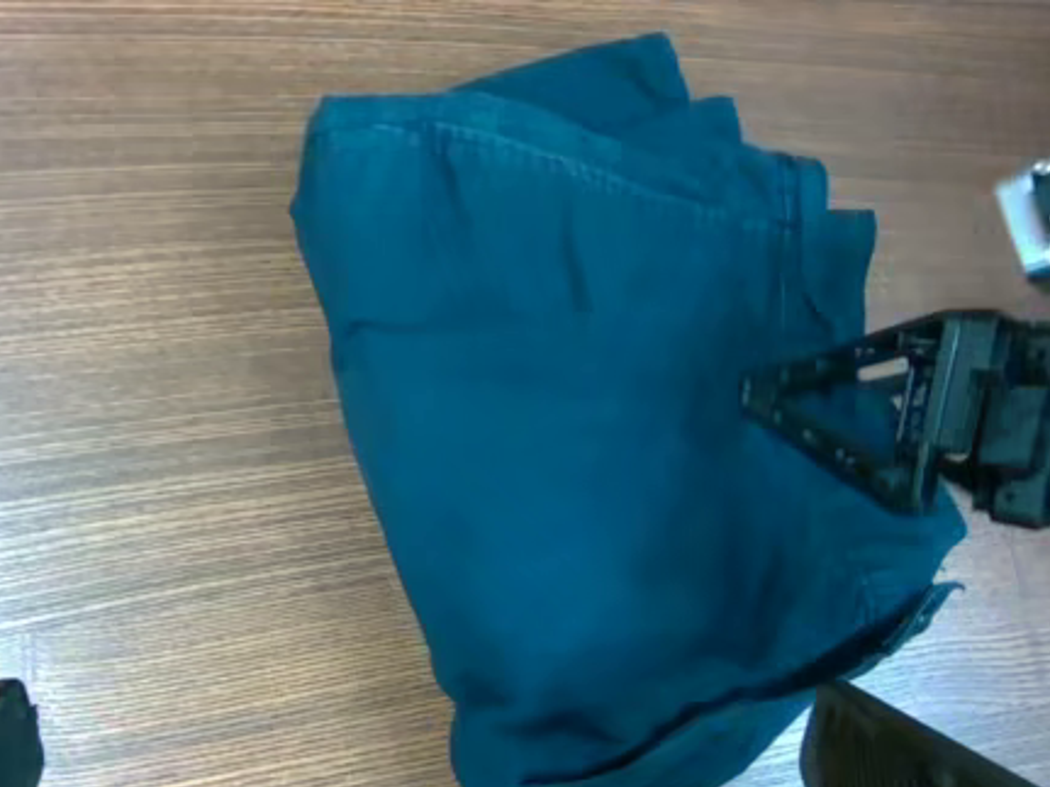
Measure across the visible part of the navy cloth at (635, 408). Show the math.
Real span ≈ 32.3 cm
Edge pixels: (535, 63), (740, 770)
Span in pixels = √((740 − 535)² + (770 − 63)²) = 736 px
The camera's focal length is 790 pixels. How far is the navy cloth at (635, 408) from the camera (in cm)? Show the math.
Distance from the camera = focal length × real span ÷ span in pixels = 790 × 32.3 ÷ 736 = 34.7 cm
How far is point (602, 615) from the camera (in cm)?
31.3
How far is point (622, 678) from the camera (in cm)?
30.7
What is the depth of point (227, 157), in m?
0.35
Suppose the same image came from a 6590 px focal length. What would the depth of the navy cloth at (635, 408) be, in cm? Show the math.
Distance from the camera = focal length × real span ÷ span in pixels = 6590 × 32.3 ÷ 736 = 289.2 cm
